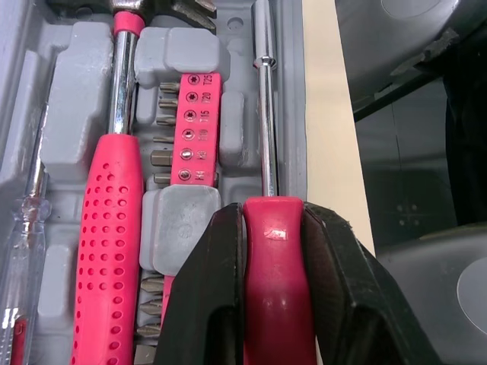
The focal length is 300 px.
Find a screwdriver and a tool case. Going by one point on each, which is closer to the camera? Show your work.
Screwdriver: pixel (107, 275), depth ~ 9.7 cm
Tool case: pixel (48, 46), depth ~ 12.2 cm
Comparison: 9.7 < 12.2
Closer: screwdriver
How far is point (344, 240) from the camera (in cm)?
7.1
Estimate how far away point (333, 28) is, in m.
0.147
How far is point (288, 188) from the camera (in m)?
0.104
